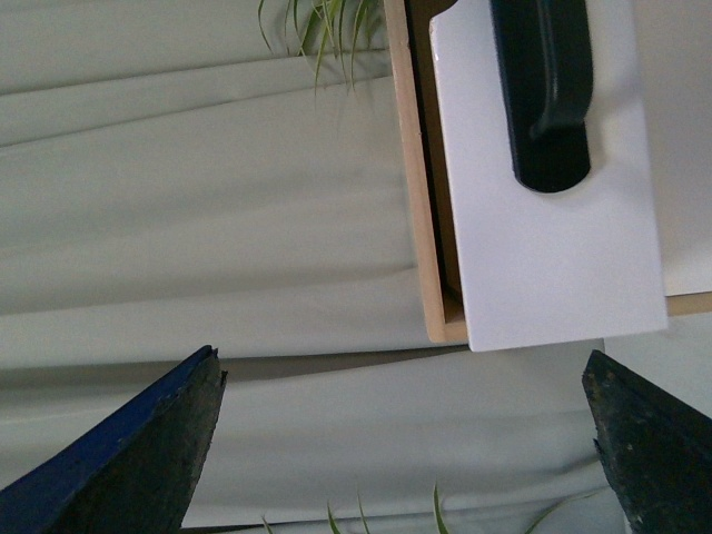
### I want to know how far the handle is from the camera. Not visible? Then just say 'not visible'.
~5.8 in

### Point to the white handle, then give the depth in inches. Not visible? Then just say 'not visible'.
not visible

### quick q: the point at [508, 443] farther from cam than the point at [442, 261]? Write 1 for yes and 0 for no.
1

